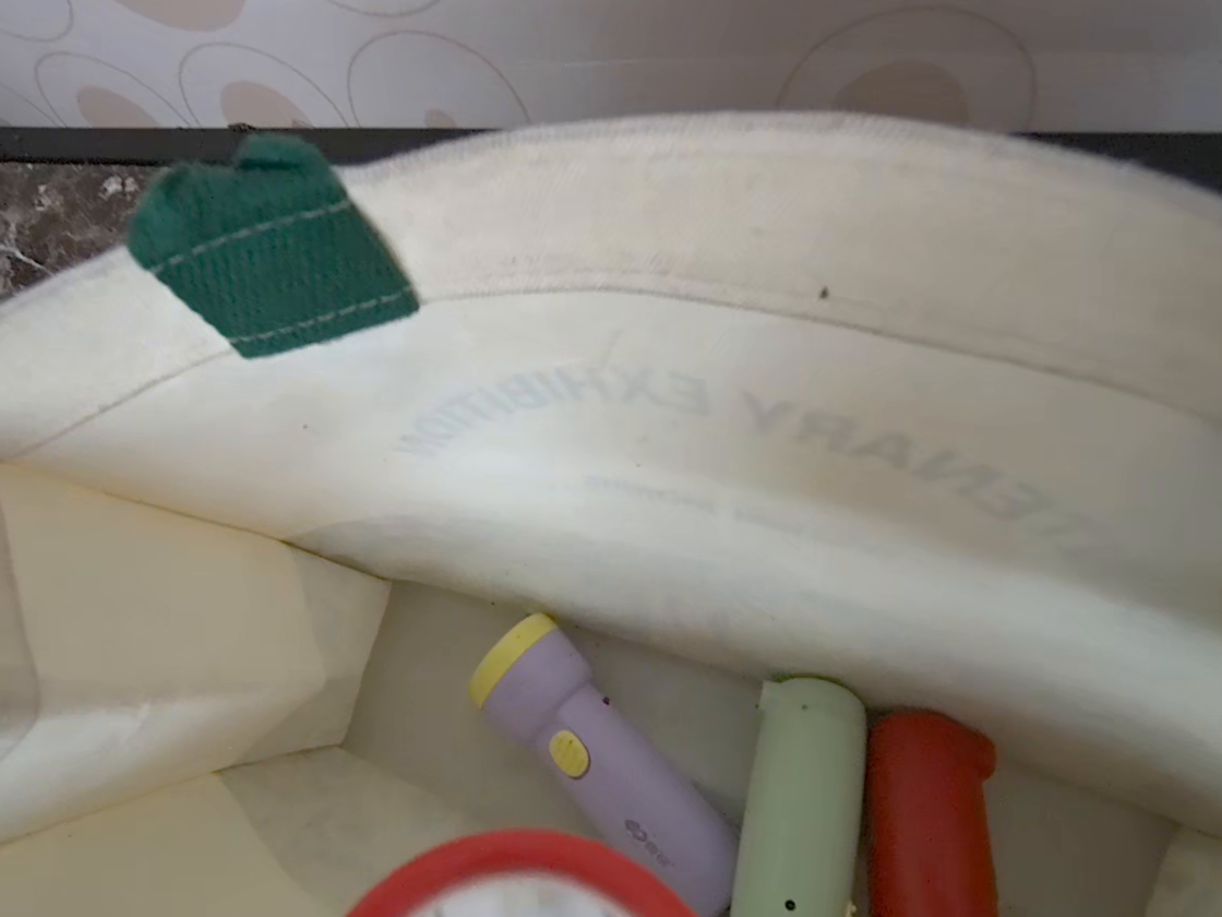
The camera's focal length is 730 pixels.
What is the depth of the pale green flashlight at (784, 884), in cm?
22.1
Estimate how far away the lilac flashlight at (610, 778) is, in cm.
26.1
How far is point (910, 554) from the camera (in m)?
0.15
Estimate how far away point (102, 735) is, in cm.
16.5
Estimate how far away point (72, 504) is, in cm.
16.4
